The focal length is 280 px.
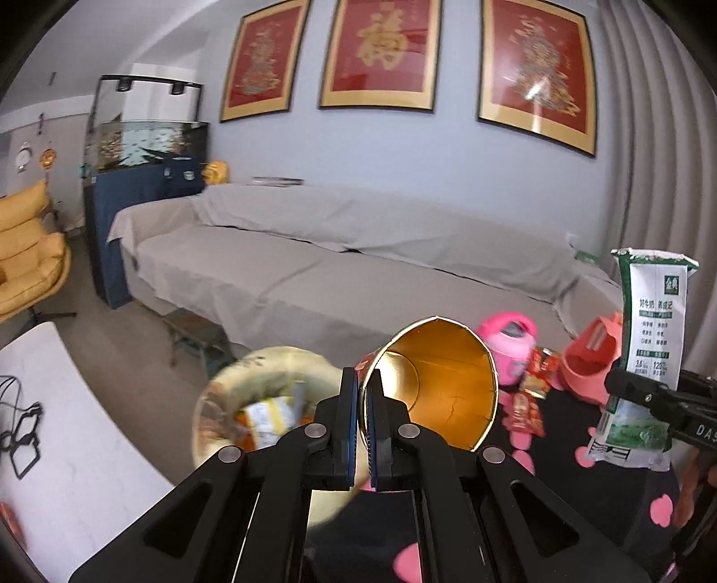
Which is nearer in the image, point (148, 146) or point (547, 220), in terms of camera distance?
point (547, 220)

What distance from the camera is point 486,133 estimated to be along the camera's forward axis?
43.55 inches

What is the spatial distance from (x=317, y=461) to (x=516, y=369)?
422 mm

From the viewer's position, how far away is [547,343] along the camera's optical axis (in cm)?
72.5

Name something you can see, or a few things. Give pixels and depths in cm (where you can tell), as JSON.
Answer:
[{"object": "red snack packets", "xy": [528, 399], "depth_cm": 36.4}, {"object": "red paper cup", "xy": [441, 381], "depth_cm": 13.8}, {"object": "desk", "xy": [598, 508]}, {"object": "yellow trash bag", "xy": [214, 404], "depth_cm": 29.4}, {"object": "pink toy basket", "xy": [587, 358], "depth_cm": 45.5}, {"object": "pink toy cooker", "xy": [510, 345], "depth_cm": 39.1}]

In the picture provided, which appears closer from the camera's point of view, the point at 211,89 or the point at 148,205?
the point at 148,205

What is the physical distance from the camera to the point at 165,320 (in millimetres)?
944

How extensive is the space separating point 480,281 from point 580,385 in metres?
0.830

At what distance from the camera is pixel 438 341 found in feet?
0.440

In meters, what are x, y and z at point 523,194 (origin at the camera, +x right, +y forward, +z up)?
(0.838, 1.149, 0.556)

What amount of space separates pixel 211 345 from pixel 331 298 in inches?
19.11

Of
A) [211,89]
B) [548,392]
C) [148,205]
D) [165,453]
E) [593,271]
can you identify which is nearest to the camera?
[548,392]

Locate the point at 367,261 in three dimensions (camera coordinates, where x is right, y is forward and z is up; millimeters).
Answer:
(31, 1192, 182)

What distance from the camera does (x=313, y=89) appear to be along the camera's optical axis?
1314mm

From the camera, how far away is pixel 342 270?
1074 millimetres

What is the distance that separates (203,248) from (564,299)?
1.664 m

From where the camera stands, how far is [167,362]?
39.86 inches

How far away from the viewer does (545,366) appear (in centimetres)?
37.5
